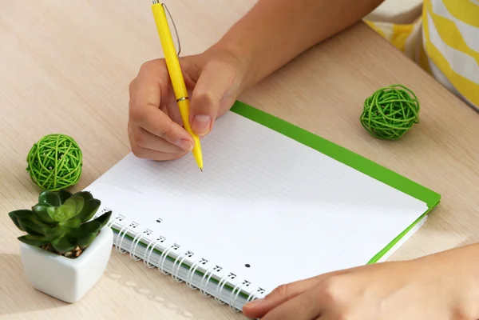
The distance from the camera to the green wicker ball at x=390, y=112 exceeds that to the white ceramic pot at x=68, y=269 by 147 mm.
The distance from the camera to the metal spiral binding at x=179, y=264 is 857 mm.
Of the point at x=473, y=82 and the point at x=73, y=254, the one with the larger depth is the point at x=473, y=82.
